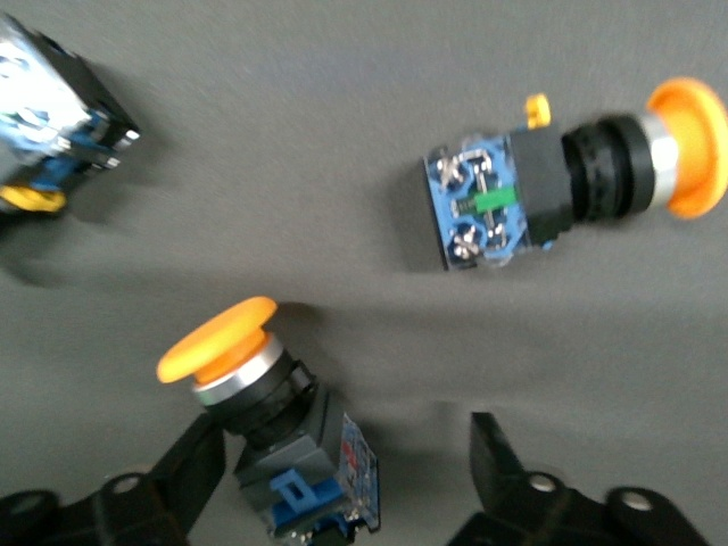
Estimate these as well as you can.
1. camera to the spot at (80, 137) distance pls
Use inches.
approx. 5.3 inches
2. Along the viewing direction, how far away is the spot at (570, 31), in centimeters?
approx. 14.3 centimeters
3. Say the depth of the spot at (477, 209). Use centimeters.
approx. 12.5 centimeters
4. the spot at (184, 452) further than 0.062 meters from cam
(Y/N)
Y
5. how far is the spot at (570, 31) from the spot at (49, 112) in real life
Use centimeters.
approx. 16.5 centimeters
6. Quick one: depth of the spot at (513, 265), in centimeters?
approx. 15.6 centimeters
